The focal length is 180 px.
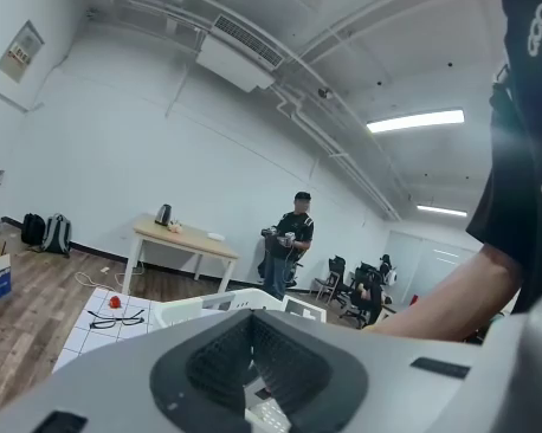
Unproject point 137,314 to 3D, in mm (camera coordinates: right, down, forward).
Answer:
(-354, 266, 364)

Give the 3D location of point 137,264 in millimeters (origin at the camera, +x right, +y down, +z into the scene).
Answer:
(-1756, 637, 1935)

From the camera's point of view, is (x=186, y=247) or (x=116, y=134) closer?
(x=186, y=247)

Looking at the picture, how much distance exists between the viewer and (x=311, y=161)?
11.166 ft

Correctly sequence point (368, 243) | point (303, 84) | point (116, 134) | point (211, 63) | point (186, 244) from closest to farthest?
point (186, 244) → point (116, 134) → point (211, 63) → point (303, 84) → point (368, 243)

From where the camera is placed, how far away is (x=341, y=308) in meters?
3.68

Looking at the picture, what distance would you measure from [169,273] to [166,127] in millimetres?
2021

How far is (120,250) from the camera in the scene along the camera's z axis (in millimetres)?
1806

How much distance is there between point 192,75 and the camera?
6.549ft

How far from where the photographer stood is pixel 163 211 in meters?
1.64

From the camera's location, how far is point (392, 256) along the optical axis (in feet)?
16.52

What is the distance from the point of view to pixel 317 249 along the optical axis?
3817mm

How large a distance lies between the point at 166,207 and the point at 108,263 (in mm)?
1129

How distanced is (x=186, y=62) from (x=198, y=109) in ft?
2.51

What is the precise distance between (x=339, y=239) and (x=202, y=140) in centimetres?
360.1

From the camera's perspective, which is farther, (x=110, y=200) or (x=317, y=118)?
(x=317, y=118)

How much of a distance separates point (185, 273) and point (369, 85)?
4.02m

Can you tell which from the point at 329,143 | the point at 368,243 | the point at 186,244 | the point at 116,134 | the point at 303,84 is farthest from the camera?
the point at 368,243

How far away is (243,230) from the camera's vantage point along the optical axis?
2786 mm

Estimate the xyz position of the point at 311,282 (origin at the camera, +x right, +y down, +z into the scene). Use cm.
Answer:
(94.8, 147.9, 390.8)

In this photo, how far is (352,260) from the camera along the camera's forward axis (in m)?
4.73

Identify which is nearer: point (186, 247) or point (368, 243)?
point (186, 247)

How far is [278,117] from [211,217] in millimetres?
2018
